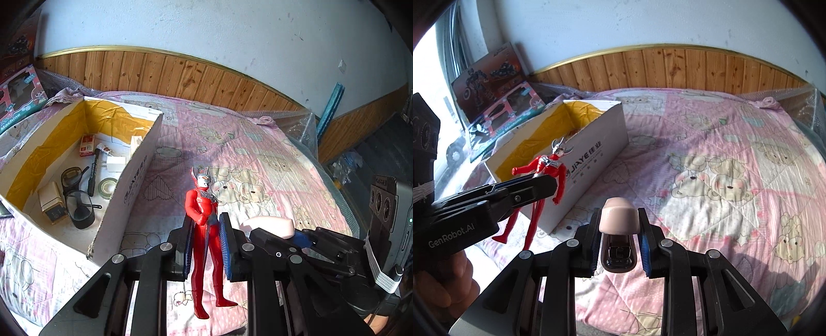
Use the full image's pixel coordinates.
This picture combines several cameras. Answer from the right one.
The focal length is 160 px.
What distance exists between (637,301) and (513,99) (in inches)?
38.26

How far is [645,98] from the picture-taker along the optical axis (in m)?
0.623

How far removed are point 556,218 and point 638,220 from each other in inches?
9.24

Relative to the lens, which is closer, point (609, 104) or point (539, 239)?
point (539, 239)

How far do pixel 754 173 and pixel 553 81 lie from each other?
3.271 feet

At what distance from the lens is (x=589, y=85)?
74.1 cm

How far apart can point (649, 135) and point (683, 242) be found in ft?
0.996

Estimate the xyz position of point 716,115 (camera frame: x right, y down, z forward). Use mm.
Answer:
(345, -194, 455)

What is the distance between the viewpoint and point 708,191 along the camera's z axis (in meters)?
0.275

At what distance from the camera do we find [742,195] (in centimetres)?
24.6

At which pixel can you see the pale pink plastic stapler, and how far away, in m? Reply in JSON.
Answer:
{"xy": [620, 222], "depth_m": 0.089}

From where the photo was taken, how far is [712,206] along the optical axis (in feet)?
0.823

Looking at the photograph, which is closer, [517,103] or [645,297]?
[645,297]

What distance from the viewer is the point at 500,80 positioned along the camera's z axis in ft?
2.053

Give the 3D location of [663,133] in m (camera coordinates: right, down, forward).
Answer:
(0.129, -0.106, 0.427)

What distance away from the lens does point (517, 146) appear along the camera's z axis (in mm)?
375

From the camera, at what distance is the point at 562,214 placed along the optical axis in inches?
11.55

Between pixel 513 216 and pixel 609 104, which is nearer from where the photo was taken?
pixel 513 216
